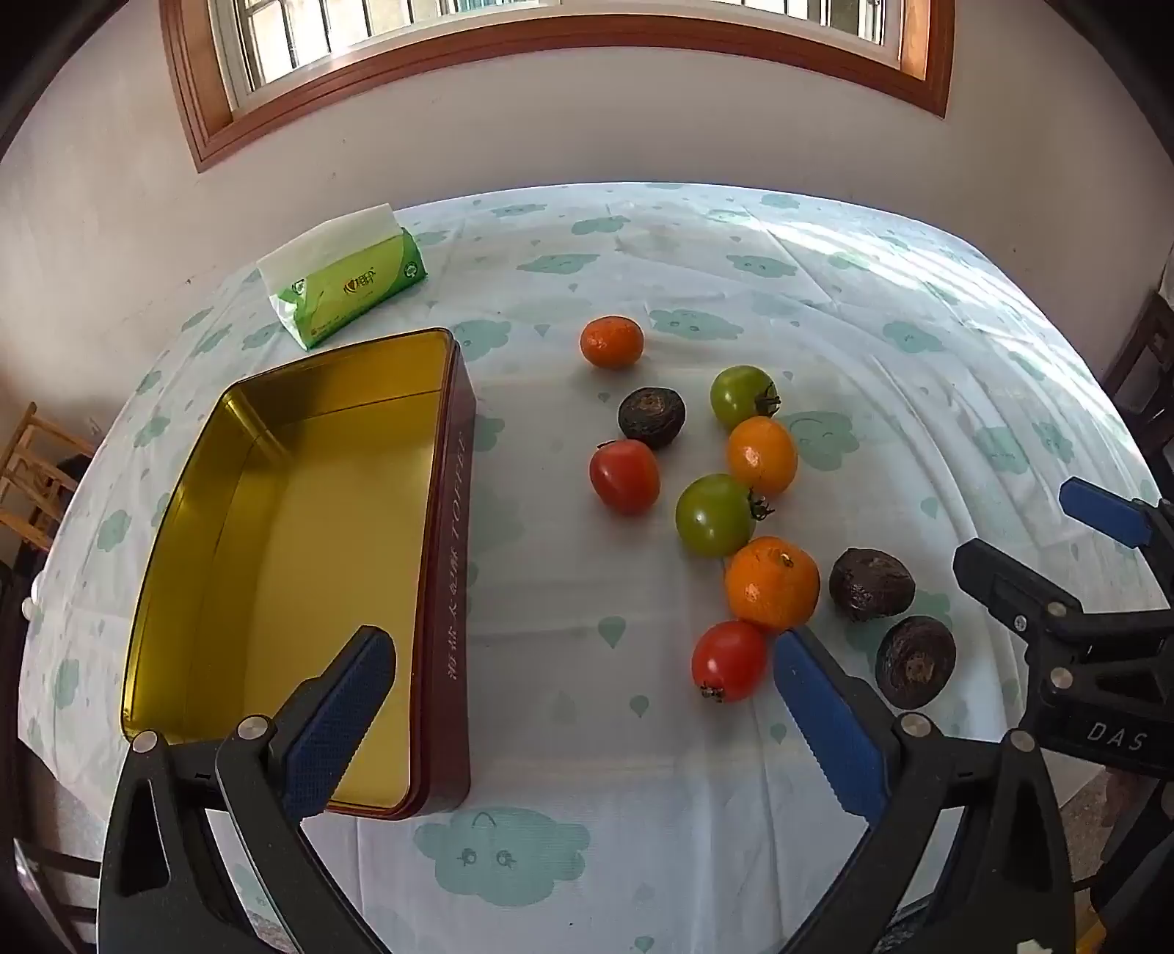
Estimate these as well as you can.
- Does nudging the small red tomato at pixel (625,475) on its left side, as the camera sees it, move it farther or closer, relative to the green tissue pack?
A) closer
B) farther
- B
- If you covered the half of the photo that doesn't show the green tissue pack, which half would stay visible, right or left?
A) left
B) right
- A
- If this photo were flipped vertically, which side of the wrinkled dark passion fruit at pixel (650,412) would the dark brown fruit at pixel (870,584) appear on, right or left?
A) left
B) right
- B
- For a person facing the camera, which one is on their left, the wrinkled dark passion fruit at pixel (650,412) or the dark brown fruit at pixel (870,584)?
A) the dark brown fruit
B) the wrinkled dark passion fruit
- A
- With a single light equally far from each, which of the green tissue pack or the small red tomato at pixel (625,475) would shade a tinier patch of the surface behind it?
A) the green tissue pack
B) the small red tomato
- B
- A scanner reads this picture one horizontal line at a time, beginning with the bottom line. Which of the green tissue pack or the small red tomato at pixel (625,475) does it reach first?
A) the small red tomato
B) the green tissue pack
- A
